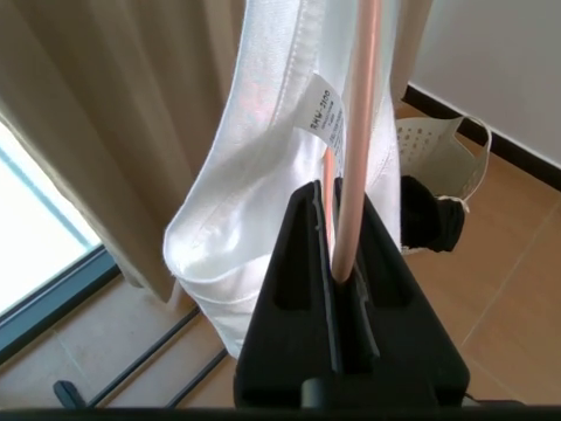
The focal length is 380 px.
In this image, the depth of pixel (x=470, y=36) is roughly 136 centimeters.
In this image, the depth of pixel (x=534, y=84) is roughly 131 centimeters.
Pixel (x=470, y=36) lies at a distance from pixel (x=534, y=84) of about 29 centimeters.
